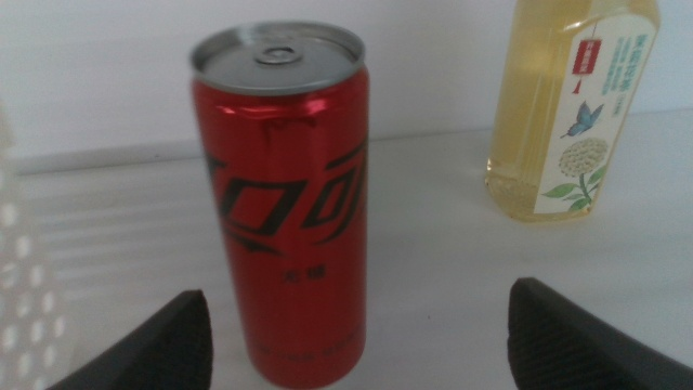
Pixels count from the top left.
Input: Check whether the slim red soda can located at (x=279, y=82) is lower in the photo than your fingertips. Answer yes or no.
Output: No
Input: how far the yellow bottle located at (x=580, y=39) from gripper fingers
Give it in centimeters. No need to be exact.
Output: 19
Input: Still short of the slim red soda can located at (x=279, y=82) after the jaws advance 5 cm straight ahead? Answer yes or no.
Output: No
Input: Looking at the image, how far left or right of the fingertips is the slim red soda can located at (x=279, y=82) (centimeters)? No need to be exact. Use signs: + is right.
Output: -2
